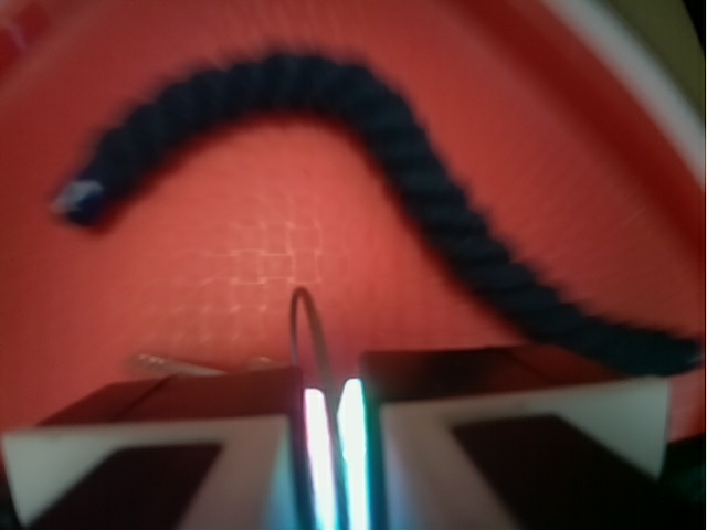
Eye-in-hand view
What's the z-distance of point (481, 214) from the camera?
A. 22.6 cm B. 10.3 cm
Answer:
B. 10.3 cm
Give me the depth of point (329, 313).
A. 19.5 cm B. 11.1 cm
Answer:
B. 11.1 cm
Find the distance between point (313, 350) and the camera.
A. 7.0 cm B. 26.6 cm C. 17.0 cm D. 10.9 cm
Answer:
D. 10.9 cm
